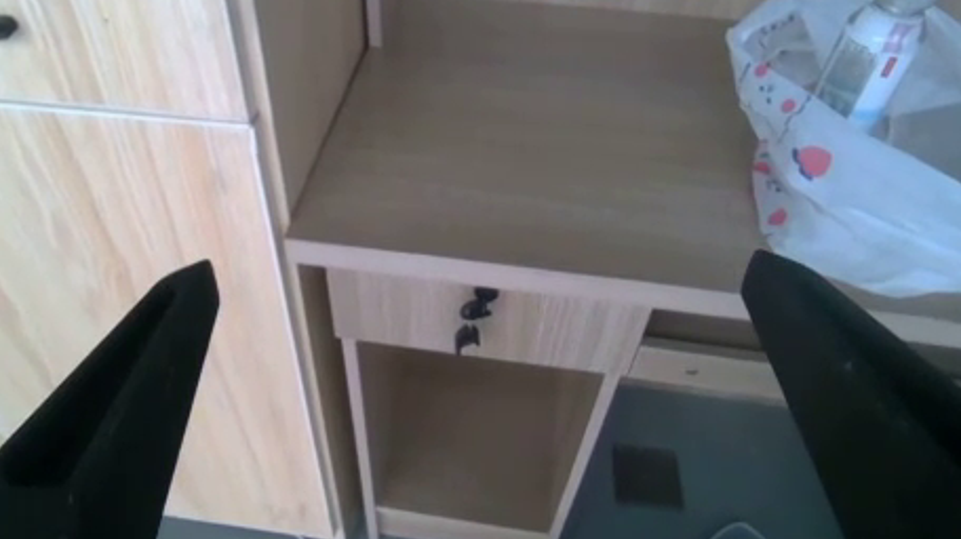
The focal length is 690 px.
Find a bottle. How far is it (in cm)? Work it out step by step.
Position in the image: (873, 51)
Edges: (847, 21), (914, 58)
Size in pixels = sqrt((914 - 847)^2 + (58 - 21)^2) = 77 px
Actual size: about 5.2 cm
Distance = focal length * actual size / size in pixels = 690 * 5.2 / 77 = 46.6 cm
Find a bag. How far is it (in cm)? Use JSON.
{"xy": [915, 209], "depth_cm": 47.4}
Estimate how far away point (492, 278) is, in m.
0.539
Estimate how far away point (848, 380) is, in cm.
9.8
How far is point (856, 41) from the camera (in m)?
0.494
